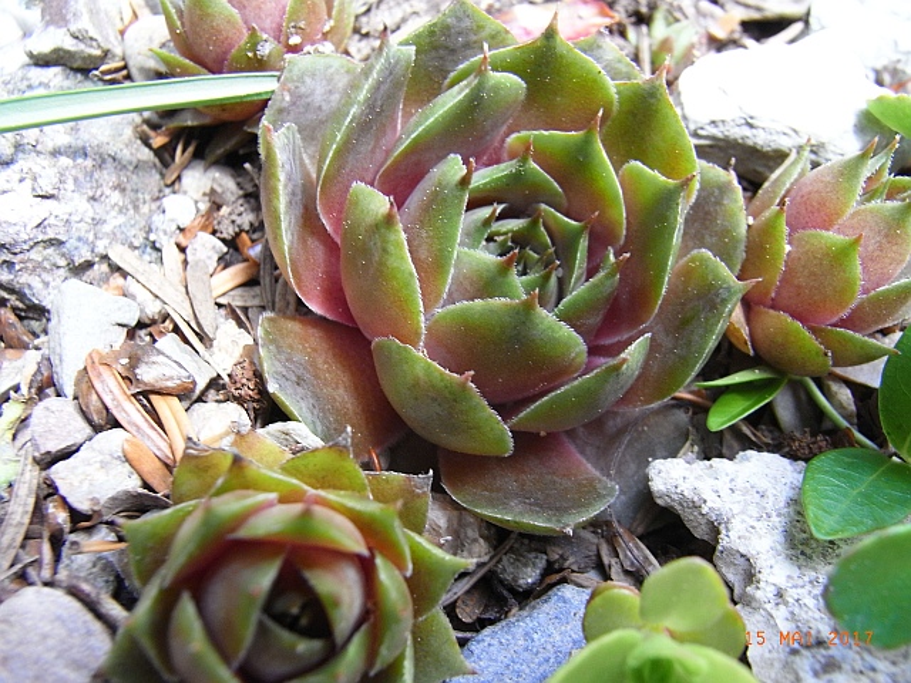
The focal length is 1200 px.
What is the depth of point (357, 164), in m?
0.202
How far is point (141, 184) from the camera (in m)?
0.236
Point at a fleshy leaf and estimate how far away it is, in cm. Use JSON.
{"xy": [299, 225], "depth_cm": 20.3}
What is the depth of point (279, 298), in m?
0.224
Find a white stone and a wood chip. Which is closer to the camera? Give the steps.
White stone: at (780, 103), depth ≈ 24.6 cm
Wood chip: at (127, 407), depth ≈ 20.5 cm
Comparison: 20.5 < 24.6
Closer: wood chip
